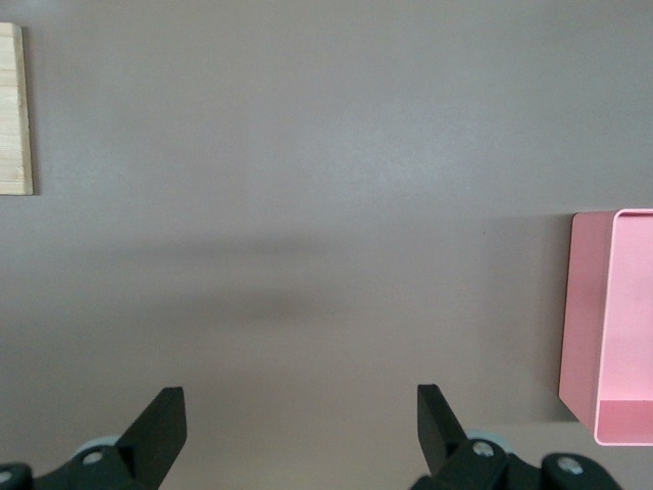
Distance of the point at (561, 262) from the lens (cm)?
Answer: 60.0 centimeters from the camera.
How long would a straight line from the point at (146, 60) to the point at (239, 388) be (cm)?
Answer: It's about 51.4 centimeters.
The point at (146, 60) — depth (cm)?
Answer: Looks like 56.9 centimeters.
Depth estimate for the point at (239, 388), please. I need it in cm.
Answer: About 62.8 centimeters from the camera.
